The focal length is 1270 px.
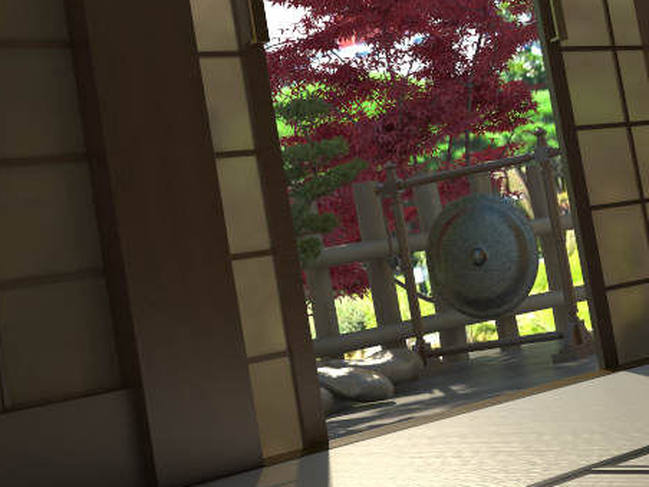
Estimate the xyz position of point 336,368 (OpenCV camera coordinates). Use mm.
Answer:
(52, 505, 5202)

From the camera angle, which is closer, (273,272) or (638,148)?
(273,272)

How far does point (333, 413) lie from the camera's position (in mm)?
5069

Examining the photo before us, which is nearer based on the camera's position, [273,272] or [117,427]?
[117,427]

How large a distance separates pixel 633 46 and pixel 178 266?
1.97 meters

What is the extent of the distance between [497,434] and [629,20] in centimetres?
195

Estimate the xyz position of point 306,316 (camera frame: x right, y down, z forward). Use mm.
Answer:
(-43, 180, 3179)

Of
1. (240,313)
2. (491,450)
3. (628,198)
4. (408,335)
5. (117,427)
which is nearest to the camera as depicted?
(491,450)

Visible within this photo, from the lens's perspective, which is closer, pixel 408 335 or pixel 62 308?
pixel 62 308

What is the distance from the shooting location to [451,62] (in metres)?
8.13

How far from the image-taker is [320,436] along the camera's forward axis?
10.4ft

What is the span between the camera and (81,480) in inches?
104

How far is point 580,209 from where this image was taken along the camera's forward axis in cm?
380

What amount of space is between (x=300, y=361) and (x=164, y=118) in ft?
2.37

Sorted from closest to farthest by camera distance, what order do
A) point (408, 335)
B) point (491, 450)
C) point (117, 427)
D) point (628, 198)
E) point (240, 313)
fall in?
point (491, 450)
point (117, 427)
point (240, 313)
point (628, 198)
point (408, 335)

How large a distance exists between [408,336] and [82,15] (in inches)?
160

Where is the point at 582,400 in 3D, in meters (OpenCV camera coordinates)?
(0.60, 0.37, 2.96)

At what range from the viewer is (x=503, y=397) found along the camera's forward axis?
3.46 metres

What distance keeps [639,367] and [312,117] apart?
230 cm

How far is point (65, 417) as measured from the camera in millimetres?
2632

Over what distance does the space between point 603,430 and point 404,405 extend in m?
2.46

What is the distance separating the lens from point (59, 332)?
270 cm

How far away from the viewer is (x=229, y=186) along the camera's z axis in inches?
123
